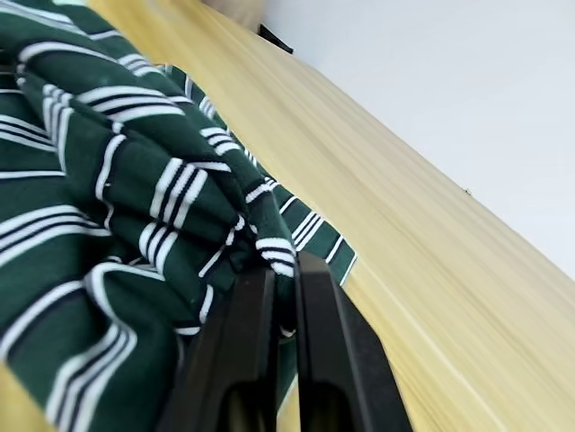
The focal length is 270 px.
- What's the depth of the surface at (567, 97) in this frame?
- 44.5 centimetres
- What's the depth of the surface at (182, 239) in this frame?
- 9.1 centimetres
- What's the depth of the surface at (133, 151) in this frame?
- 8.1 centimetres
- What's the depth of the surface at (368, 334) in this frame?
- 6.2 centimetres
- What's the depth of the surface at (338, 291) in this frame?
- 7.0 centimetres
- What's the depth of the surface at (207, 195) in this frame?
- 8.6 centimetres
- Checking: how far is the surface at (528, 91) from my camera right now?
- 47.8 centimetres
